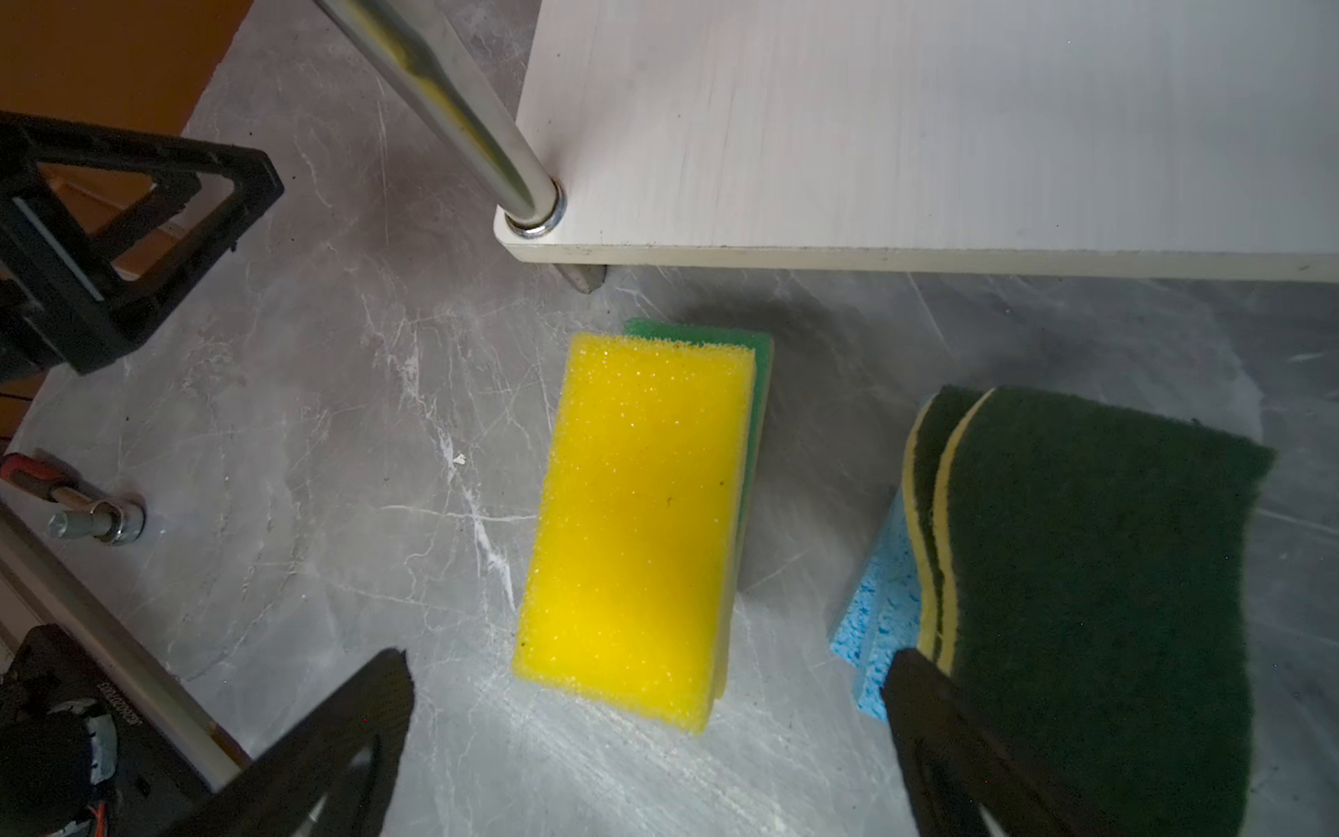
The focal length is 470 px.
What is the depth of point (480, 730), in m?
0.244
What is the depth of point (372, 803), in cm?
8.4
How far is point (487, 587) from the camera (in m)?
0.258
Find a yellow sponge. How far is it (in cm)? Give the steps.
Pixel: (630, 588)
Edge pixels: (541, 507), (733, 542)
Span in pixels = sqrt((733 - 541)^2 + (542 - 507)^2) = 195 px
Real span: about 6.7 cm
Depth = focal length * real span / span in pixels = 470 * 6.7 / 195 = 16.1 cm
